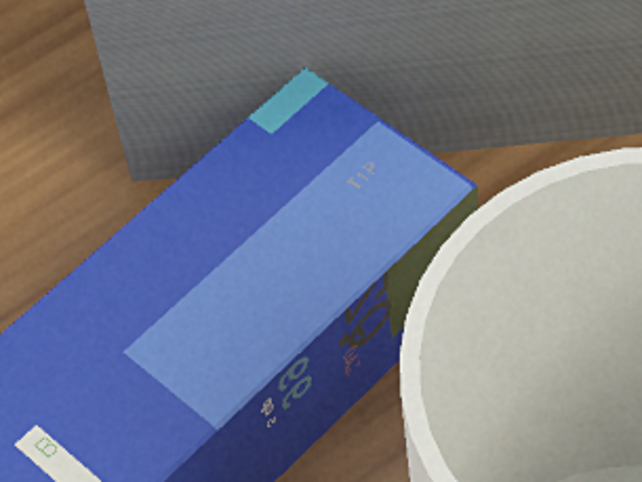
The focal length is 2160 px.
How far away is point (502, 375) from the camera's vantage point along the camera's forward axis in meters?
0.39

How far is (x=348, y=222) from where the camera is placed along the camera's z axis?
436mm

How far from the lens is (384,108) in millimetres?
475

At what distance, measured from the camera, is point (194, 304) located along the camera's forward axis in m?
0.43

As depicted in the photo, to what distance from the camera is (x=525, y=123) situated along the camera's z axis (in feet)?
1.58

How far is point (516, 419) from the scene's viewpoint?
1.335 feet

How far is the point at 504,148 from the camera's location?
1.604 ft

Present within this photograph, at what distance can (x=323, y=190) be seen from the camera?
0.44 metres
